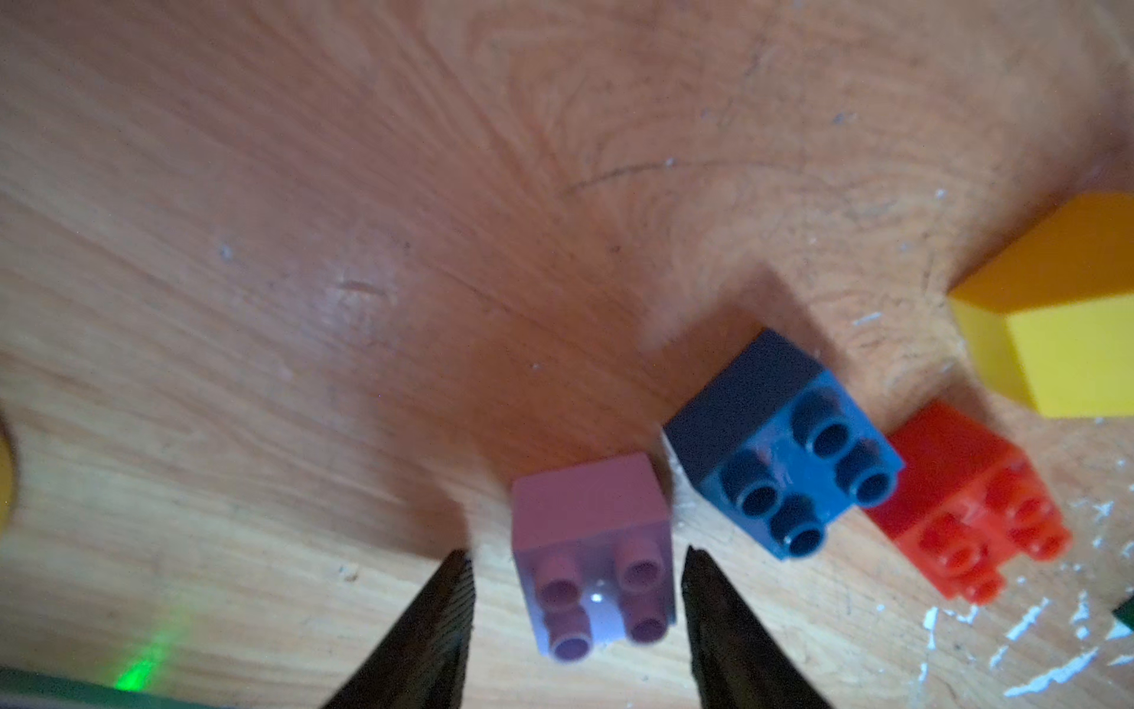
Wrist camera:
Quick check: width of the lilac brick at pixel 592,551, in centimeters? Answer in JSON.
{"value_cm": 3.0}

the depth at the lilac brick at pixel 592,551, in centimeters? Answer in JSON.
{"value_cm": 7.6}

